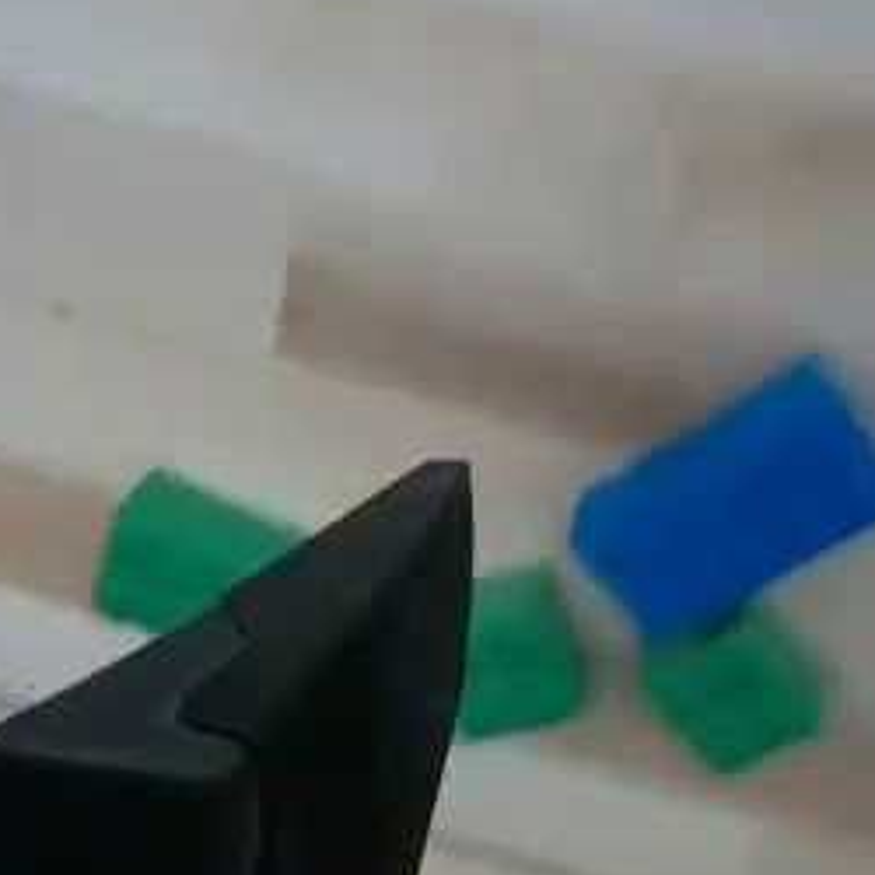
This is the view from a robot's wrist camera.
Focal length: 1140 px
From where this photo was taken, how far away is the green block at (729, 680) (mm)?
approx. 251 millimeters

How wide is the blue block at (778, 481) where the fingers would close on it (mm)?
approx. 35 millimeters

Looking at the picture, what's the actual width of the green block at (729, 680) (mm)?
approx. 36 millimeters

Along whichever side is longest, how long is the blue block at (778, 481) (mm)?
approx. 62 millimeters

